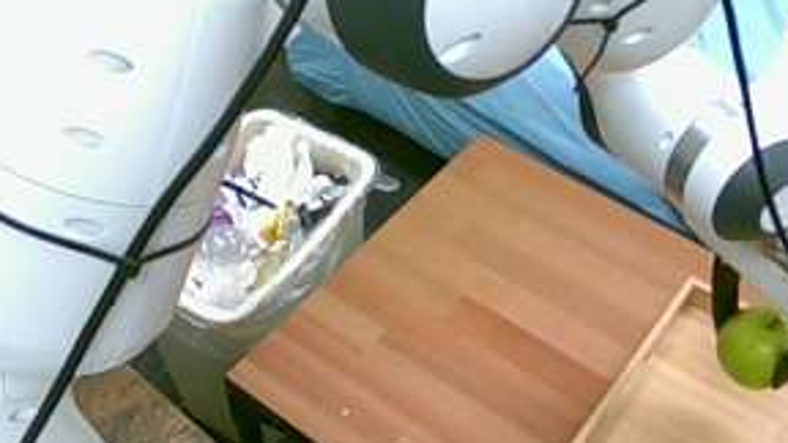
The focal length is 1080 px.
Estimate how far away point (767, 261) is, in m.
0.86
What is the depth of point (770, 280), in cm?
86.1
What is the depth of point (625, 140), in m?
0.75
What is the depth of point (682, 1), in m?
0.52
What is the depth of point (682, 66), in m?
0.74
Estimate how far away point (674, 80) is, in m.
0.73
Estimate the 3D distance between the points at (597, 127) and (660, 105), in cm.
5.7
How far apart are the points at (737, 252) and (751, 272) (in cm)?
1.9
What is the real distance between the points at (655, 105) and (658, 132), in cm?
1.9
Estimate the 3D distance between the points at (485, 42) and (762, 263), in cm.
55.3
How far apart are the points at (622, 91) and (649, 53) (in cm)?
20.9
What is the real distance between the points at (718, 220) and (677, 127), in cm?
6.7
